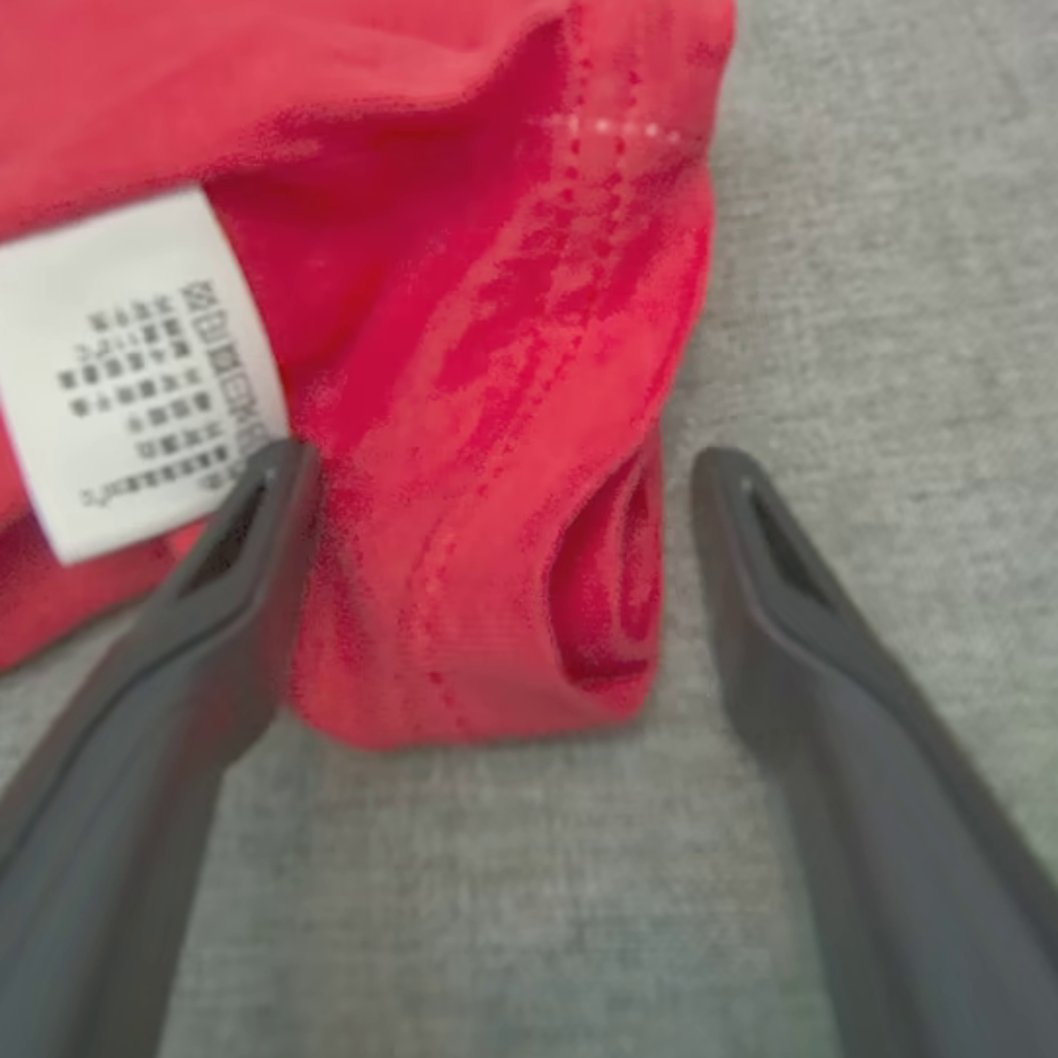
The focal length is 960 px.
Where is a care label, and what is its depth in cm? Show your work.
Pixel: (122, 366)
Edges: (83, 221), (182, 523)
Size in pixels = √((182 − 83)² + (523 − 221)²) = 318 px
True size ≈ 3.1 cm
Distance = focal length × true size / size in pixels = 960 × 3.1 / 318 = 9.4 cm
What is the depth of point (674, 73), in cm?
9.8
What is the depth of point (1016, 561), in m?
0.09
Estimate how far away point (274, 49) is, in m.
0.10
